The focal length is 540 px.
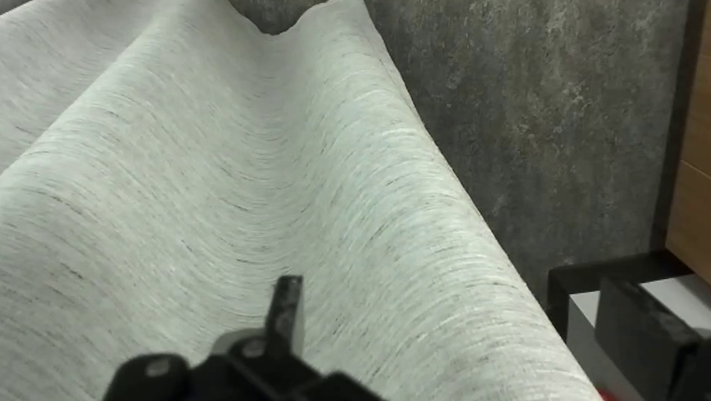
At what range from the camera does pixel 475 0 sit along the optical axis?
1.509 meters

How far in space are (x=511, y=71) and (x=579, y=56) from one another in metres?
0.201

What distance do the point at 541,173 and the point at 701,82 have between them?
0.511 metres

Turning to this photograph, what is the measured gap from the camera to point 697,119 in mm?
1700

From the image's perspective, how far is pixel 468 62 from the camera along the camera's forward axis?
5.192 feet

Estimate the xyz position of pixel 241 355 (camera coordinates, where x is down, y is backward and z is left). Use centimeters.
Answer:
(3.2, -11.1, 2.4)

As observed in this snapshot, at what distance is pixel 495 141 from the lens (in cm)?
170.7

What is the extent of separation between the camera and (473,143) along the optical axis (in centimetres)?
170.2

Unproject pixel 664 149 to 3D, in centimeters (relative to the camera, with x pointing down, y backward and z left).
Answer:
(-16.1, -179.5, -99.6)

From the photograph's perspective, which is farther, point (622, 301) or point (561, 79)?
point (561, 79)

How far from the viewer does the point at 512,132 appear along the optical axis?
5.582 feet

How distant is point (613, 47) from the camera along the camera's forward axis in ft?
5.320

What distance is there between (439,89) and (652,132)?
0.721m

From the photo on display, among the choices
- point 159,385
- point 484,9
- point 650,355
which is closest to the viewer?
point 159,385

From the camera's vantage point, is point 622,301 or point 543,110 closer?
point 622,301

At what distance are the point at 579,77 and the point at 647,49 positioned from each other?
0.206 m

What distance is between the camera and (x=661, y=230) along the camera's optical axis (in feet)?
6.360

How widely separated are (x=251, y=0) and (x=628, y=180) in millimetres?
1340

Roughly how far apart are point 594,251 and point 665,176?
1.089 ft

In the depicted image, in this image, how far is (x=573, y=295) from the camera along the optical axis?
1895 millimetres

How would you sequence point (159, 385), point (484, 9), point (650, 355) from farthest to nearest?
point (484, 9)
point (650, 355)
point (159, 385)

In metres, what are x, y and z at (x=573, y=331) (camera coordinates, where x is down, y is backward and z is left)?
(0.454, -1.885, -0.751)

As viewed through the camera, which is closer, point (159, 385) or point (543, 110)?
point (159, 385)
